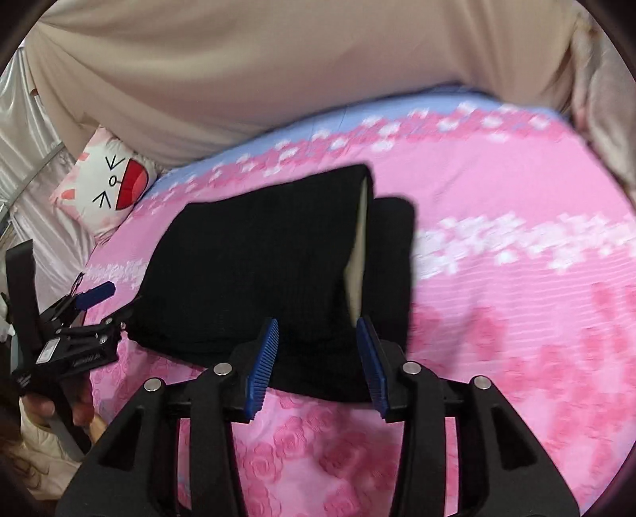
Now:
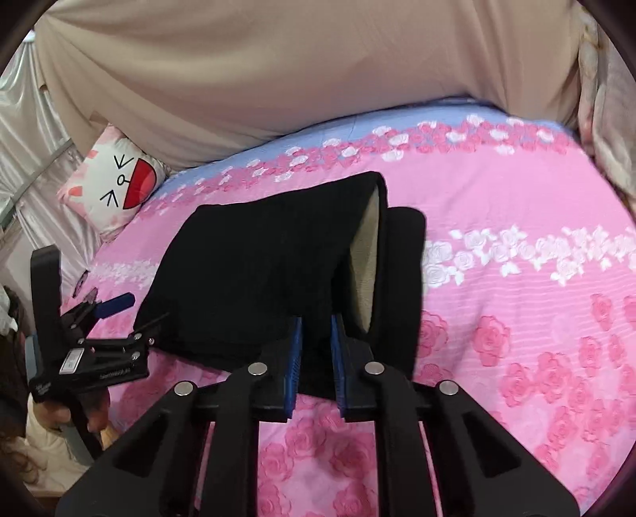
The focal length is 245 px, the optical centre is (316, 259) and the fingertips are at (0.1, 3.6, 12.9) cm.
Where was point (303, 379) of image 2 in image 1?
[289, 376]
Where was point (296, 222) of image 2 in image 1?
[279, 213]
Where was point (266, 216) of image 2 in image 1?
[250, 208]
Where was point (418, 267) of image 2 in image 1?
[408, 258]
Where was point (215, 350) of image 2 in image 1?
[202, 349]
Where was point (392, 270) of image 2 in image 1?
[380, 261]
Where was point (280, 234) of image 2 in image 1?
[262, 226]
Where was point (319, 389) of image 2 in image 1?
[307, 388]
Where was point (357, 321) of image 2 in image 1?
[345, 316]
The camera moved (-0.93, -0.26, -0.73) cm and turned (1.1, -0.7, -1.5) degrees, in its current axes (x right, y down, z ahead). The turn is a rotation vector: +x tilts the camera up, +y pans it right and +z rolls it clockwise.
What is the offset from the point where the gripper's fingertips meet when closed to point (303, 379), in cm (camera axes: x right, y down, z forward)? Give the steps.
Match in image 1: (289, 376)
Lens distortion: too large to triangulate
Depth ≈ 15.9 cm
Right of the camera ≈ -0.9 cm
Down from the camera ≈ 8.6 cm
Offset = (right, down, depth) - fingertips = (-0.9, 8.6, 15.9) - (0.1, 3.6, 12.9) = (-1.0, 5.0, 3.0) cm
Would the fingertips close on that exact spot? no
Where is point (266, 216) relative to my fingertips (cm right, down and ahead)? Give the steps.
Match in image 1: (250, 208)
Lens distortion: small
Corrected for the turn = (250, 208) rotated by (-1.1, 0.7, 1.5) degrees = (255, 211)
Shift in x = 255 - 266 = -11 px
Pixels from centre = 255 - 316 = -61 px
Depth = (focal length * move right - pixels from centre * move ahead) / shift = (245 * (-0.93) - (-61) * (-0.73)) / (-11) = (-227.85 - 44.53) / (-11) = -272.38 / (-11) = 24.8 cm
Right of the camera ≈ -5.1 cm
Down from the camera ≈ -4.5 cm
Offset = (right, down, depth) - fingertips = (-5.1, -4.5, 24.8) - (0.1, 3.6, 12.9) = (-5.2, -8.1, 11.9) cm
Would the fingertips close on that exact spot? no
